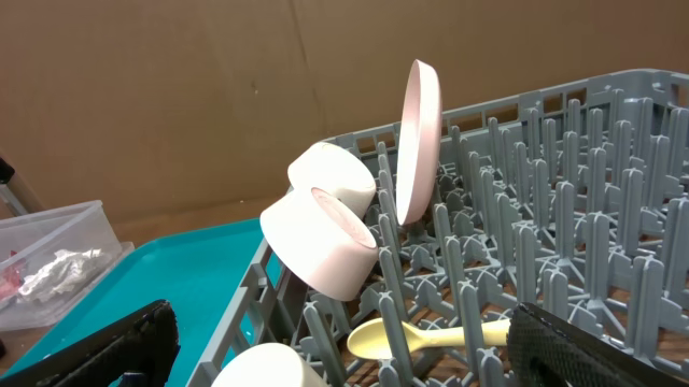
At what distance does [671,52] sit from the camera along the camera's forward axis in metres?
0.475

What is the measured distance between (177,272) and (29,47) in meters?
0.517

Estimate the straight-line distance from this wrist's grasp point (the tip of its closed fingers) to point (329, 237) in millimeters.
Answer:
186

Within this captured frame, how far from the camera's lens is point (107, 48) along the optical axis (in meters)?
0.608

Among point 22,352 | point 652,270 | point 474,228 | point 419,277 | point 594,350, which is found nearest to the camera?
point 594,350

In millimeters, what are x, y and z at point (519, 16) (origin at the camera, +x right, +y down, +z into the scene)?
(250, -246, 486)

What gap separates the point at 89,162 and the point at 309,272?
695mm

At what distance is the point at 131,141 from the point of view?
0.690m

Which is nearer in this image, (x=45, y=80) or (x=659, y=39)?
(x=659, y=39)

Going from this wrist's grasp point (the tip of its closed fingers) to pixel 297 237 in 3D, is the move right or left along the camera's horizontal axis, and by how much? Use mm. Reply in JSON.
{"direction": "left", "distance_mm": 35}

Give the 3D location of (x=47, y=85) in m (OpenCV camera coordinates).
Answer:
(-0.563, -0.204, 0.664)

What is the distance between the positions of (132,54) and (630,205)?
728 mm

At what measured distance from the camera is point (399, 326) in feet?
0.773

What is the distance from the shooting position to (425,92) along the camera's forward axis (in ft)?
1.048

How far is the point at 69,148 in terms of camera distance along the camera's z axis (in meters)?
0.727

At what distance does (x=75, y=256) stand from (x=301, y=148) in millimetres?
403

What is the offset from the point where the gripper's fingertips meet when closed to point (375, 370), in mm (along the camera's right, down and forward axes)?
(27, 109, 184)

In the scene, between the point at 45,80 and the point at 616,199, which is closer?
the point at 616,199

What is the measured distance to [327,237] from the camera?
0.280 metres

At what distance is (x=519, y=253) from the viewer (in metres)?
0.266

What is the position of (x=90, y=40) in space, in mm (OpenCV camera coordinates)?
(-438, -265, 606)

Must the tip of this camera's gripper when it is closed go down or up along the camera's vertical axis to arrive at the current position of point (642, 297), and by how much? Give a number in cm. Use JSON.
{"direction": "down", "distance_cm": 2.9}

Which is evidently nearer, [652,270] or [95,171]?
[652,270]

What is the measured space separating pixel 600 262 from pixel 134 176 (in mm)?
792

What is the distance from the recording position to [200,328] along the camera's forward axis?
1.269ft

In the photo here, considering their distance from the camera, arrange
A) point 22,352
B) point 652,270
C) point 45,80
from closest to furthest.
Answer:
1. point 652,270
2. point 22,352
3. point 45,80

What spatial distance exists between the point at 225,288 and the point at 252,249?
0.081 m
